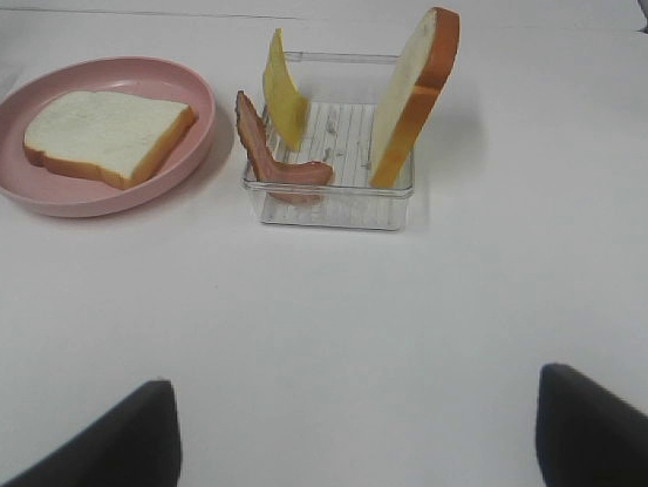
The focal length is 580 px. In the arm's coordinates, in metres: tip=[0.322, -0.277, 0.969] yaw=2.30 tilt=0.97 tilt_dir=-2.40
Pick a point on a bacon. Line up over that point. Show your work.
Bacon: at (314, 173)
Spot straight below the gripper: below the picture
Error right in the picture ≈ -0.025 m
Error up in the picture ≈ 0.301 m
Picture right, in the arm's axes = (cos(yaw), sin(yaw)) = (cos(2.30), sin(2.30)) = (-0.666, 0.746)
Picture up, in the arm's axes = (-sin(yaw), cos(yaw)) = (-0.746, -0.666)
Move = error right × picture right + error up × picture up = -0.025 × (-0.666, 0.746) + 0.301 × (-0.746, -0.666) = (-0.208, -0.219) m
Goal = tip + move = (0.322, -0.277) + (-0.208, -0.219) = (0.114, -0.496) m
Distance to move = √((-0.208)² + (-0.219)²) = 0.302 m
Already lined up (within 0.02 m)? 0.302 ≥ 0.02, so no
